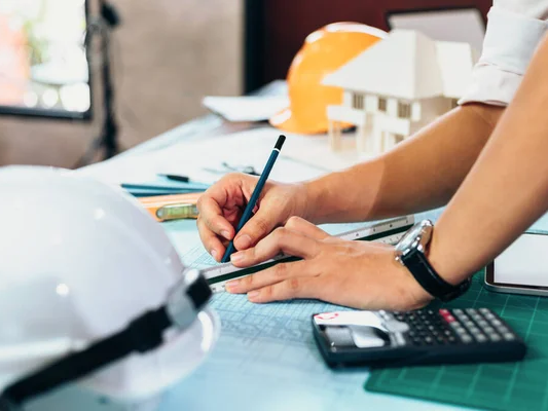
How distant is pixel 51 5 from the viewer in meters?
3.29

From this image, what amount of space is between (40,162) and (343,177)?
2.84 m

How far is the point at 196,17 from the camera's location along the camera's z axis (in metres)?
2.99

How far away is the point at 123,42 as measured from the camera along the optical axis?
124 inches

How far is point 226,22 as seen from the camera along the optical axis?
294 cm

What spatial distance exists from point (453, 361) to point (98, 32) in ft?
9.41

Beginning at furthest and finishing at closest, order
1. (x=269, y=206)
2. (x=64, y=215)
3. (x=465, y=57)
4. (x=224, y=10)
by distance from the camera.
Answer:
(x=224, y=10) > (x=465, y=57) > (x=269, y=206) > (x=64, y=215)

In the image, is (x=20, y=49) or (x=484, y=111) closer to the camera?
(x=484, y=111)

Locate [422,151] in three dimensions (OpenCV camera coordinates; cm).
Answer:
(22, -8, 99)

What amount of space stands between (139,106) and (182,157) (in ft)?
6.23

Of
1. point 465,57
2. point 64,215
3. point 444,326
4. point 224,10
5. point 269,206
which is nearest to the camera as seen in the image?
point 64,215

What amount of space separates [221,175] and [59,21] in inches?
95.3

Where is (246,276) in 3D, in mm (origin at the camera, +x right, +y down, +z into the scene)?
(-34, 87, 798)

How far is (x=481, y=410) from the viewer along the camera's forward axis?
0.55 m

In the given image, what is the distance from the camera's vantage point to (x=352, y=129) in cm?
169

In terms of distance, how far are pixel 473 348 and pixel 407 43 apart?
0.85 meters

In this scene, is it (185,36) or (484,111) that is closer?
(484,111)

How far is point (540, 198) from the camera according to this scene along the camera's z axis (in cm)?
65

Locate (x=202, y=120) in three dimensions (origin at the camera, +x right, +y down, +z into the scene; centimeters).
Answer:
(-20, -24, 185)

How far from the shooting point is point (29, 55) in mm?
3392

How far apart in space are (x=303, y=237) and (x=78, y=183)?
1.14 ft

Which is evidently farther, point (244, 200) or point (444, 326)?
point (244, 200)

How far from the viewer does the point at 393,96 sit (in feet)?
4.24
